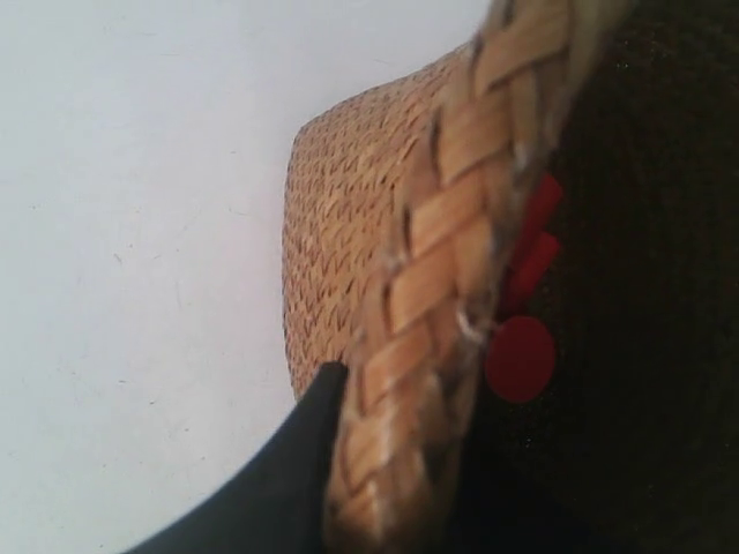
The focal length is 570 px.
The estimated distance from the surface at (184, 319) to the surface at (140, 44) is 128 millimetres.
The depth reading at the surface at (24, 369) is 242 millimetres.
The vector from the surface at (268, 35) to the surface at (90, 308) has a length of 156 millimetres.
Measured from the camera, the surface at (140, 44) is 263 millimetres away.
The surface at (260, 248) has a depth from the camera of 282 millimetres.
